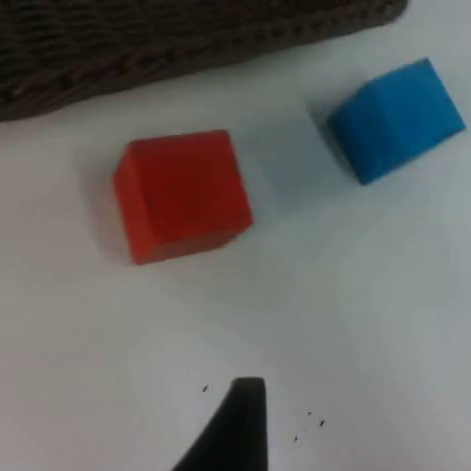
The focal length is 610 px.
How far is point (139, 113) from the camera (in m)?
0.335
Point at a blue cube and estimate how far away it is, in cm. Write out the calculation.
Position in the image: (402, 114)
Edges: (342, 148), (445, 90)
Span in the image = sqrt((445 - 342)^2 + (148 - 90)^2) = 118 px
Actual span: about 6.8 cm
Distance from the camera = focal length * actual span / span in the image = 610 * 6.8 / 118 = 35.2 cm
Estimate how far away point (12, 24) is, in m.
0.305
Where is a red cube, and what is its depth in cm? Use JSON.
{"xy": [178, 184], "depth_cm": 28.0}
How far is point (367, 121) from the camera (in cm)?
35.4
